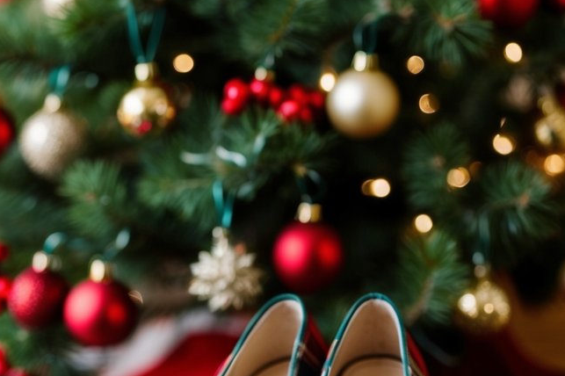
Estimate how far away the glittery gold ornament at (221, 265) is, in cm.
78.4
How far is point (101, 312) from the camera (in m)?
0.806
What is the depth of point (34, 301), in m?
0.824
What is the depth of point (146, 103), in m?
0.809
